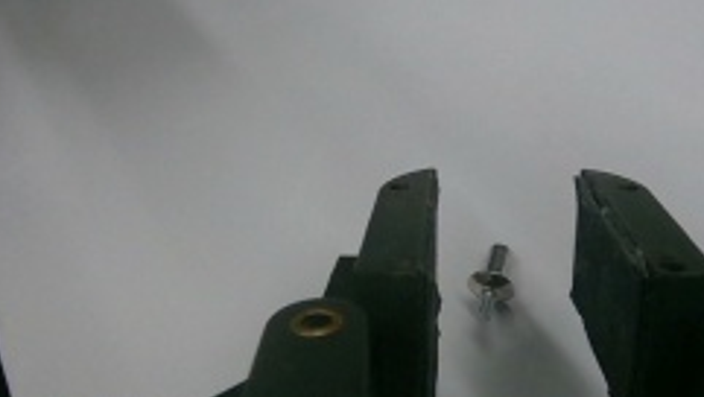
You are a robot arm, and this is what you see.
(1) Which is more close to camera, the point at [331, 124] or the small screw?
Solution: the small screw
(2) how far is the white counter at [276, 21] from the point at [372, 100] in real life
Solution: 47 millimeters
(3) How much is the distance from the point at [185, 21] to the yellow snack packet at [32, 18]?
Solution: no yellow snack packet in view
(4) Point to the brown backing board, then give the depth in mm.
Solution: no brown backing board in view
